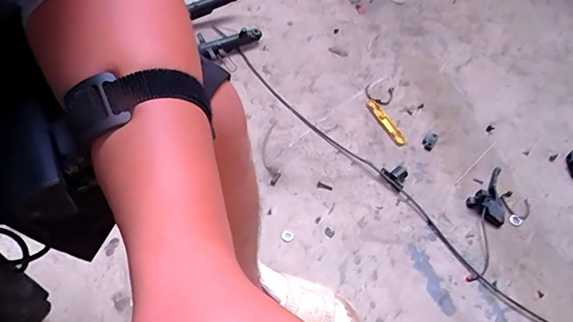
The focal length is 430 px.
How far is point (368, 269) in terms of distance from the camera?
0.862m

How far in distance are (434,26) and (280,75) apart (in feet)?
1.667

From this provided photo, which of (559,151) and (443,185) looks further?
(559,151)

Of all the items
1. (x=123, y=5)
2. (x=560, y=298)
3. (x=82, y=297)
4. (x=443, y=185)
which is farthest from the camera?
(x=443, y=185)

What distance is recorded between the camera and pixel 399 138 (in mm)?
1039

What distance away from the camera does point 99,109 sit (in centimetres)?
23.9

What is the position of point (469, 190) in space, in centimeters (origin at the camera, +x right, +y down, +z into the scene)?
(40.7, 6.5, 96.5)

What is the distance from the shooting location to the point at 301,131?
1037 millimetres

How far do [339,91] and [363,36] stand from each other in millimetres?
198

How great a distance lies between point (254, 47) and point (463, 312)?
2.686 feet

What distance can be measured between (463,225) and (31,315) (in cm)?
81.7

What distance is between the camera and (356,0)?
1.314 m

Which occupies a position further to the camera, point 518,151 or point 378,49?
point 378,49

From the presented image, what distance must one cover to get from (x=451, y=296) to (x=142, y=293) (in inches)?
30.38

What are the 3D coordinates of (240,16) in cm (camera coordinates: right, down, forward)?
(-13.8, -43.7, 130.9)

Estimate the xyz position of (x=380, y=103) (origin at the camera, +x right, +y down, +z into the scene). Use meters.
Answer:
(0.238, -0.145, 1.096)

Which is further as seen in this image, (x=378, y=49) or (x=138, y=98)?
(x=378, y=49)

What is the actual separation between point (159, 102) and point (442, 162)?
888 millimetres

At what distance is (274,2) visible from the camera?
52.19 inches

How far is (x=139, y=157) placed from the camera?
0.231m

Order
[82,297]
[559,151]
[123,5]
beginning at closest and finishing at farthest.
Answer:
[123,5], [82,297], [559,151]

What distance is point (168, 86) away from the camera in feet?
0.829

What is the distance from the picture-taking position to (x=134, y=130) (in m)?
0.237
